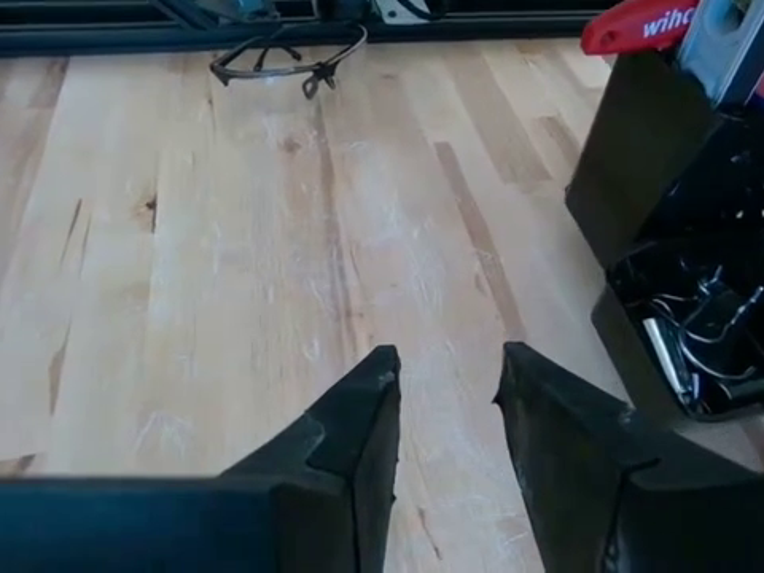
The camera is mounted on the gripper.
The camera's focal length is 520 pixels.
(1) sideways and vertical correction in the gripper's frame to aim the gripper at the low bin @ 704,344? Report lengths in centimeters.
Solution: right by 15.2 cm and down by 7.1 cm
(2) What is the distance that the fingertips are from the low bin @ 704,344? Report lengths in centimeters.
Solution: 22.5 cm
